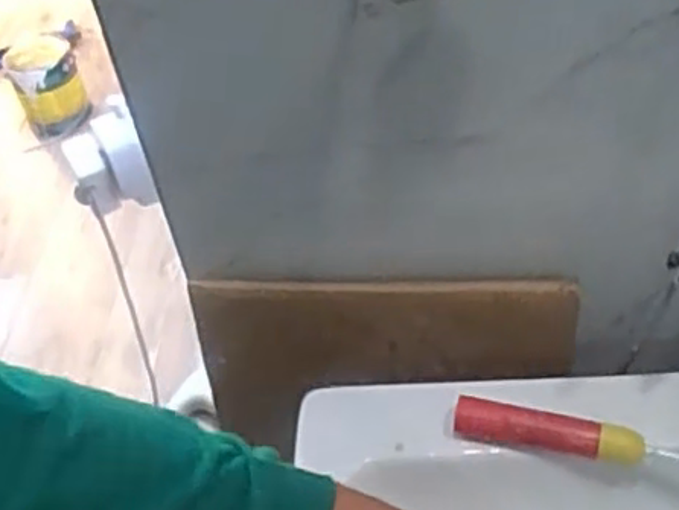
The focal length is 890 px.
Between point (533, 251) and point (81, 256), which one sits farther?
point (81, 256)

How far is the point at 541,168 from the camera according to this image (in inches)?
24.61

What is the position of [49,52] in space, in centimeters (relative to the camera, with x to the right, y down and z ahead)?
(-70.1, -49.1, 211.9)

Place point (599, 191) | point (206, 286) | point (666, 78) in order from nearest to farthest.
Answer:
point (666, 78) → point (599, 191) → point (206, 286)

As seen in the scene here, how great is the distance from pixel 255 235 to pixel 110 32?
0.622 feet

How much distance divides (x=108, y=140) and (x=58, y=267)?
1259 mm

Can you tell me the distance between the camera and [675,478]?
1.990 ft

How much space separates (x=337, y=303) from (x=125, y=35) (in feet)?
0.848

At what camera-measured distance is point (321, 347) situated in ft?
2.372

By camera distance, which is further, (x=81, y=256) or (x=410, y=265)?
(x=81, y=256)

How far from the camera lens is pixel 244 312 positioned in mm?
707

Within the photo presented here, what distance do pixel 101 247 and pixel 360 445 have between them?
5.435ft

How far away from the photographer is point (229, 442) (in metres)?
0.480

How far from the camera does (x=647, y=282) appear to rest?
692mm

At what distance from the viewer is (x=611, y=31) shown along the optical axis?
0.539m

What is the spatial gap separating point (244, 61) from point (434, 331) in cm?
26.8

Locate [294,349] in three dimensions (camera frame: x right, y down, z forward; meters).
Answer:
(-0.036, 0.074, 0.724)

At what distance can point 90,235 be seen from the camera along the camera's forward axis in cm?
215.3

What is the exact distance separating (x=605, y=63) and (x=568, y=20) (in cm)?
4.6

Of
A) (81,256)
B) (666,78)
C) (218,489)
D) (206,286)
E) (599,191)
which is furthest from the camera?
(81,256)

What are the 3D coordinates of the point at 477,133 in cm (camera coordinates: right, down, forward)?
(9.5, -8.4, 60.0)

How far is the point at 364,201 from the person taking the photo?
649 mm

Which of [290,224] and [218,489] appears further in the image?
[290,224]
